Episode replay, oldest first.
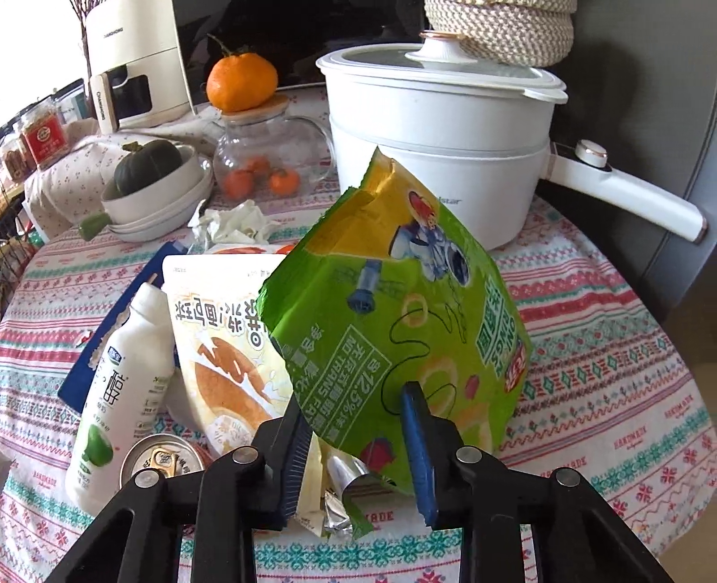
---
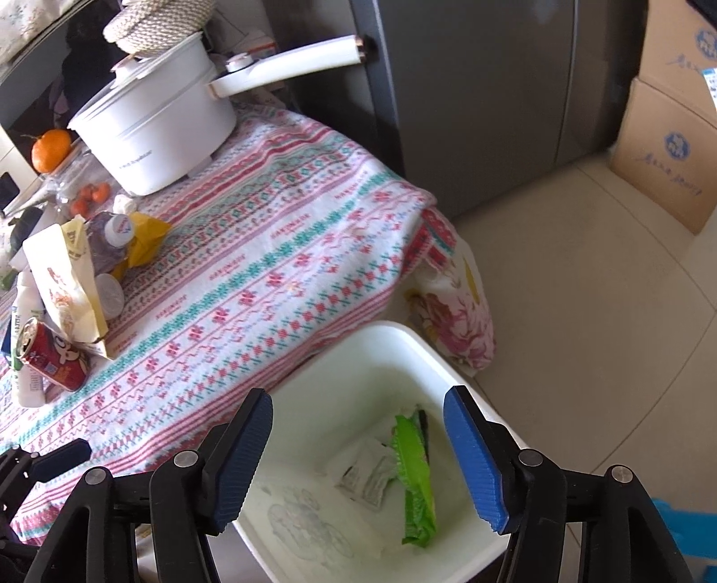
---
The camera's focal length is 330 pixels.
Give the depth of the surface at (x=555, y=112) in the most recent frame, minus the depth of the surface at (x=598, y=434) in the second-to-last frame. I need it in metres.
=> 0.331 m
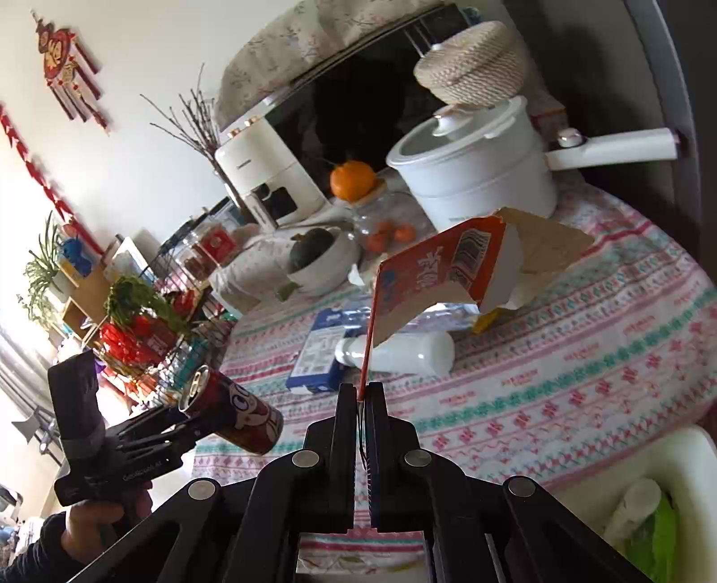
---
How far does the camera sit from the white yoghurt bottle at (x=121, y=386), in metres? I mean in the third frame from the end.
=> 0.150 m
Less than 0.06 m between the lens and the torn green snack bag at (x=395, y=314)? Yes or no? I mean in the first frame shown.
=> no
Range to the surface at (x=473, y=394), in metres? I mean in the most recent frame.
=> 0.332 m
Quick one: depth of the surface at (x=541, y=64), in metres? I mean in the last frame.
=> 0.597 m
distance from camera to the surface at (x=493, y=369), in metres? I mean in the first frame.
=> 0.137 m
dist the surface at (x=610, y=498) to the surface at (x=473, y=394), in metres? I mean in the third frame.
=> 0.186 m
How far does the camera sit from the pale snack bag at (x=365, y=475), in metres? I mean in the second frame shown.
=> 0.439 m
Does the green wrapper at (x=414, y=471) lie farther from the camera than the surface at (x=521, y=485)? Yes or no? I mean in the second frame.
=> yes
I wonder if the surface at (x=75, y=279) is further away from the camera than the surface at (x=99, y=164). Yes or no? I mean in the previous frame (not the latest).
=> no
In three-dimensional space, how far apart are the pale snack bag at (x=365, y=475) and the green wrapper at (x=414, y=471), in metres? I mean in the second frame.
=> 0.129 m
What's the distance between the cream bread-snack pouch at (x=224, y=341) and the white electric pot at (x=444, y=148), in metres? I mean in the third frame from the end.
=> 0.199 m
